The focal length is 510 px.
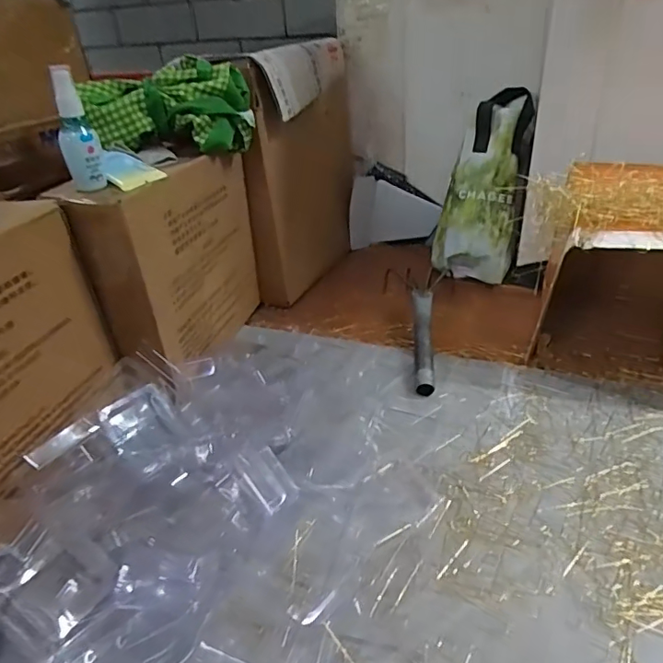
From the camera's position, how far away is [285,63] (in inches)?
28.89

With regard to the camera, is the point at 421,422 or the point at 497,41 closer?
the point at 421,422

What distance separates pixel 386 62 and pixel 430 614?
0.907m

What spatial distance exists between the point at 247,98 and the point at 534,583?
0.643 m

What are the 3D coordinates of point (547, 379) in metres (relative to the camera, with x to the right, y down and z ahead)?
(0.281, 0.063, 0.670)

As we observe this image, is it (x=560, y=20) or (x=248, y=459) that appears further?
(x=560, y=20)

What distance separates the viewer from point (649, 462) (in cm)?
54.5

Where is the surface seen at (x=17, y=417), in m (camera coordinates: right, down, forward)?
(-0.317, 0.087, 0.517)

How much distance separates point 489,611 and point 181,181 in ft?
1.823

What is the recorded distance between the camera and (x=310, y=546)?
0.468m

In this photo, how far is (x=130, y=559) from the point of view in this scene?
0.431 m

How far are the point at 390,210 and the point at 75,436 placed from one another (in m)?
0.742

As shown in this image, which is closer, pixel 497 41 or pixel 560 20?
pixel 560 20

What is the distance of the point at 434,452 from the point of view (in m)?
0.566

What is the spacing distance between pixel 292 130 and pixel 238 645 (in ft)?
2.296

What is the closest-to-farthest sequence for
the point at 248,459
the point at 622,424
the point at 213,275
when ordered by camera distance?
the point at 248,459 < the point at 622,424 < the point at 213,275

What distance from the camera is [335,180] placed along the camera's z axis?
3.235ft

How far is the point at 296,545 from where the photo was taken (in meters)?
0.468

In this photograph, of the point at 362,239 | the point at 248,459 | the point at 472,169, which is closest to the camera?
the point at 248,459

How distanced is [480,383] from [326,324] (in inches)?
11.56

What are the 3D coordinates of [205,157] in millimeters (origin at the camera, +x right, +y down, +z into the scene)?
(-166, -230, 677)

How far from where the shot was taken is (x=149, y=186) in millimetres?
566

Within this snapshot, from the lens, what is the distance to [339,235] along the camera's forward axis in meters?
1.031
